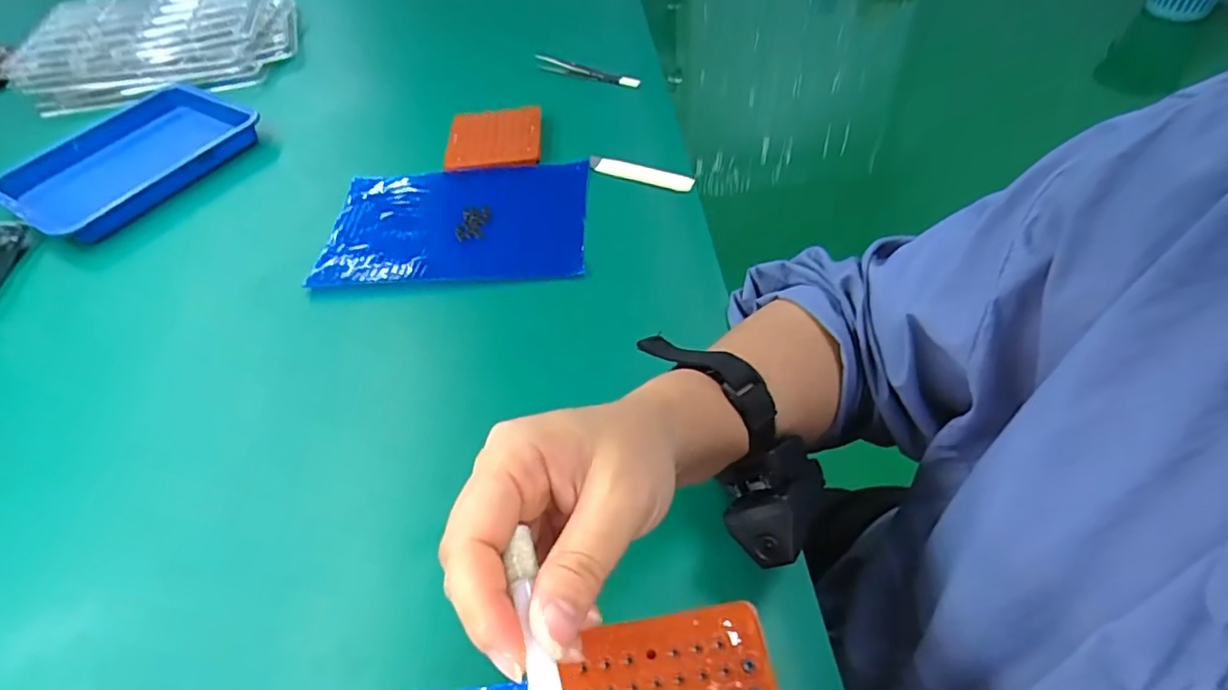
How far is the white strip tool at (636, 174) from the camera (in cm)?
52.3
